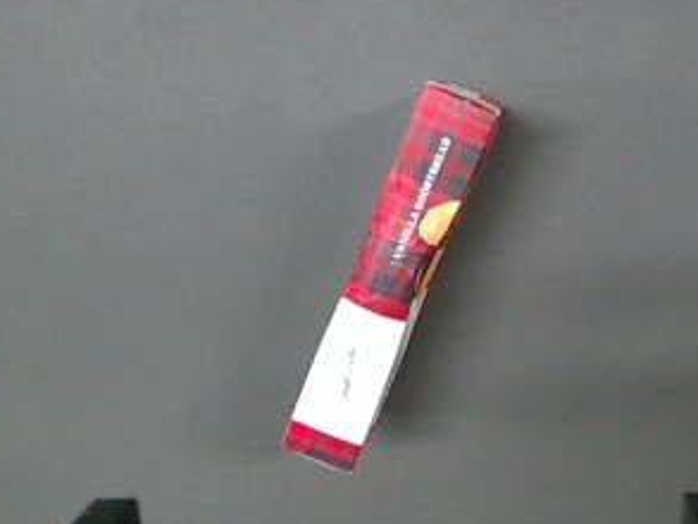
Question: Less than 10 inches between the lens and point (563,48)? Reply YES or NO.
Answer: NO

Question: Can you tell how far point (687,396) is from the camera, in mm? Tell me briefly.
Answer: The distance from the camera to point (687,396) is 551 millimetres.

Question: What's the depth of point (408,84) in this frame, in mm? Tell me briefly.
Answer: Point (408,84) appears at a camera distance of 540 millimetres.

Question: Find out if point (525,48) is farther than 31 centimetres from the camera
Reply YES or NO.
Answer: YES

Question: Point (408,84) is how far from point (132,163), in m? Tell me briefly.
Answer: The real-world distance between point (132,163) and point (408,84) is approximately 0.174 metres.

